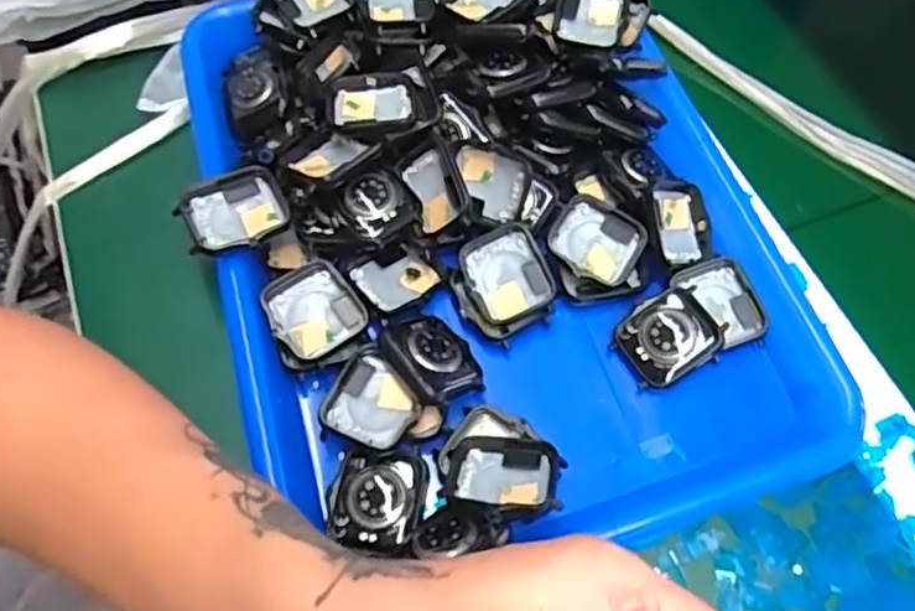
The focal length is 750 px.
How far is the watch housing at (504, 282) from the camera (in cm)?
35.1
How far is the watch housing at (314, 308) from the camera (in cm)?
33.4
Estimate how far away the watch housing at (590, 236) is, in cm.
36.3
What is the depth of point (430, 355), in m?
0.32
